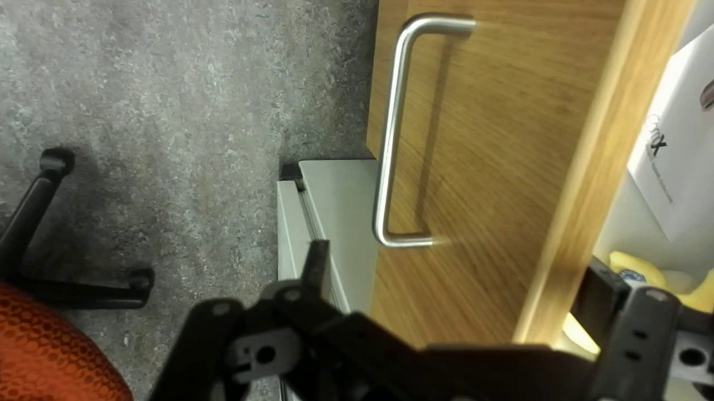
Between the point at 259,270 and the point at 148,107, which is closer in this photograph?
the point at 148,107

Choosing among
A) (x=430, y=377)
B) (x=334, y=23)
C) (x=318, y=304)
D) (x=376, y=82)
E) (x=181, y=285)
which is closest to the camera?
(x=430, y=377)

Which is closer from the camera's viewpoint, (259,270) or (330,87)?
(330,87)

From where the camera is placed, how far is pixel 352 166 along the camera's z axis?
3.087 ft

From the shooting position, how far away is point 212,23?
839 millimetres

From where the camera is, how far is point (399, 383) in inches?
2.99

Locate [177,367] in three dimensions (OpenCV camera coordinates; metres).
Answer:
(-0.039, 0.036, 0.088)

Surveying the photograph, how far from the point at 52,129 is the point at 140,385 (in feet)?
2.394

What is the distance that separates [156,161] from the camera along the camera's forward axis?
3.024ft

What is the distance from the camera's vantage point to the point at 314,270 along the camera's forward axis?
5.15 inches

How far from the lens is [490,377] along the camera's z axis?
87 millimetres

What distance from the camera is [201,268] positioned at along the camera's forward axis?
1.039 m

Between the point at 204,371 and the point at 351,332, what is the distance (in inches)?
1.26

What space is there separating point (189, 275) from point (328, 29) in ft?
2.266

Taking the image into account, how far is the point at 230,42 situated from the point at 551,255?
0.877m

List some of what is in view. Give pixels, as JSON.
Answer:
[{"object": "white sheet", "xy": [686, 161]}]

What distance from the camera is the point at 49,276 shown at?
95.8cm

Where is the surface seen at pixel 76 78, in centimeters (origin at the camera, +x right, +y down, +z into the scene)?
(-57.0, -24.7, 82.5)
